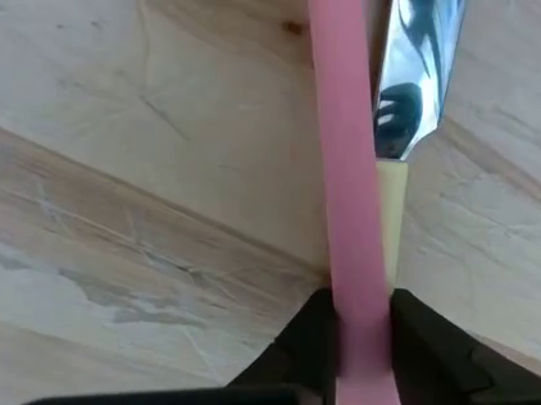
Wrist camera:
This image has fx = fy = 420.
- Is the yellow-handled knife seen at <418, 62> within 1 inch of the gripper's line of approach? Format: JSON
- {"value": false}
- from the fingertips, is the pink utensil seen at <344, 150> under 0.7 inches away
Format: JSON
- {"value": false}
